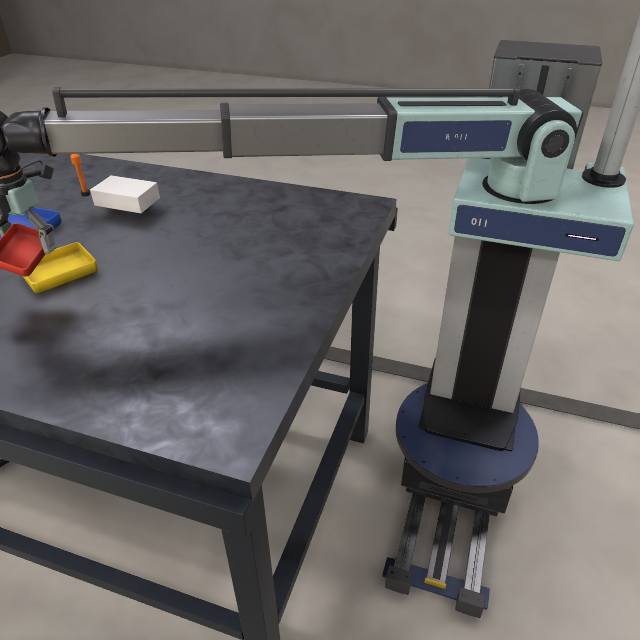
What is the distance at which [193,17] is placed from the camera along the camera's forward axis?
18.011 feet

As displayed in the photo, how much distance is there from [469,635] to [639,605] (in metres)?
0.494

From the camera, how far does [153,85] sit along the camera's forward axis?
17.757 feet

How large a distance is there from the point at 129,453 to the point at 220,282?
45.3 centimetres

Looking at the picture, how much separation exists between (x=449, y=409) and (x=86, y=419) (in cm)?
120.6

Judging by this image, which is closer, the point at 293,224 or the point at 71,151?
the point at 71,151

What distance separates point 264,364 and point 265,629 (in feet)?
1.994

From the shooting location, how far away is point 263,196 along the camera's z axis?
1.558m

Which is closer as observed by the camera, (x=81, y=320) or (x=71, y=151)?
(x=71, y=151)

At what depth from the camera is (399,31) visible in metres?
4.973

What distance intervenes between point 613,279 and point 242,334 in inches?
93.47

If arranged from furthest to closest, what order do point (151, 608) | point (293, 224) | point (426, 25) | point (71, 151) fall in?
point (426, 25) > point (151, 608) > point (293, 224) > point (71, 151)

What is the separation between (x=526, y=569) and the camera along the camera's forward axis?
5.527 ft

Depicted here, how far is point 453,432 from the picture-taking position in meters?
1.762

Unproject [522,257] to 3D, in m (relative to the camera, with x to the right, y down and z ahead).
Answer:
(0.524, -0.162, 1.489)

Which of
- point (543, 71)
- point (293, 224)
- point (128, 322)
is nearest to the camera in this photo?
point (128, 322)

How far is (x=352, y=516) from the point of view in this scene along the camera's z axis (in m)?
1.827

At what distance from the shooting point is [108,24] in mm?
5817

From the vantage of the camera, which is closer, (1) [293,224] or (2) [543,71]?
(2) [543,71]

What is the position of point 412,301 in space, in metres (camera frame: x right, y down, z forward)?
(0.437, -0.087, 2.716)

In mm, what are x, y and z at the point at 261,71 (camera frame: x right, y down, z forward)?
(-568, -2415, 5588)

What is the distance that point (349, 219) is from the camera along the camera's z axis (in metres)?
1.453

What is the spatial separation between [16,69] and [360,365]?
585.2cm
